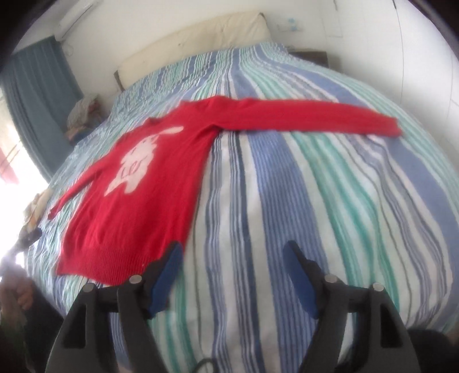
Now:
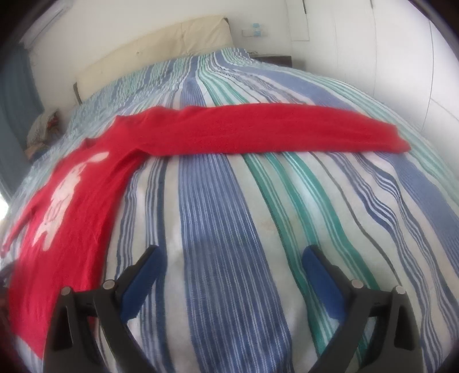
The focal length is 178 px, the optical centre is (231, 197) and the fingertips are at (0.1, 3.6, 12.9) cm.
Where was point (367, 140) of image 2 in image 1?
[373, 128]
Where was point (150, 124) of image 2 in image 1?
[217, 108]
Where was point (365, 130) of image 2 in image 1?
[373, 121]
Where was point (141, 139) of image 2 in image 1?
[214, 118]
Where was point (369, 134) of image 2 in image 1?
[375, 124]
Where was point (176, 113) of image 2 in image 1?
[237, 101]
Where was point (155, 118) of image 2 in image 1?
[220, 104]
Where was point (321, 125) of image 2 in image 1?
[341, 117]
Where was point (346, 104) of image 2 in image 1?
[362, 102]
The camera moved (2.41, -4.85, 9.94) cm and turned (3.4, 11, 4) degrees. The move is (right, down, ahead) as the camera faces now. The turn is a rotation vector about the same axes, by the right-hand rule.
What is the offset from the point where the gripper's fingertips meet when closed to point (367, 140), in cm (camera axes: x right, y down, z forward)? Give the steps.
Same point in image 1: (373, 128)
Lens distortion: too large to triangulate
Depth by eye: about 14.8 cm
Right of the camera: about 15.2 cm
Down from the camera: about -6.4 cm
Offset = (right, down, depth) - fingertips = (15.2, -6.4, 14.8) - (0.1, 3.6, 12.9) = (15.1, -10.0, 1.9) cm
Between the fingers? no
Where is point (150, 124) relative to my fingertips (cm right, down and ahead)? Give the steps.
Same point in image 1: (217, 108)
Lens distortion: too large to triangulate
Depth by eye: about 24.9 cm
Right of the camera: about -13.2 cm
Down from the camera: about -11.8 cm
Offset = (right, down, depth) - fingertips = (-13.2, -11.8, 24.9) - (0.1, 3.6, 12.9) = (-13.3, -15.4, 12.0) cm
Between the fingers? no
